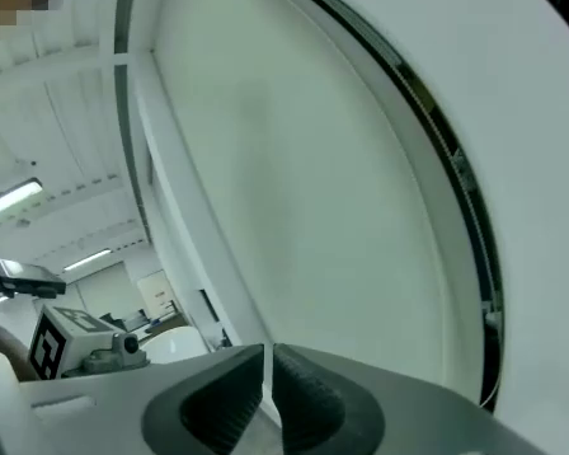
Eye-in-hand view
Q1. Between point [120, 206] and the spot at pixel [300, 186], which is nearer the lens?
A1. the spot at pixel [300, 186]

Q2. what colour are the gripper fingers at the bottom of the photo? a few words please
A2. black

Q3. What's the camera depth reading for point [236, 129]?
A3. 45.2 cm

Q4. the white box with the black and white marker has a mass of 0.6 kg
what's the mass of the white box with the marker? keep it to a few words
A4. 0.6 kg

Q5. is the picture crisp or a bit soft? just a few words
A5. a bit soft and blurry

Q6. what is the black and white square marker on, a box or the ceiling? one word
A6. box

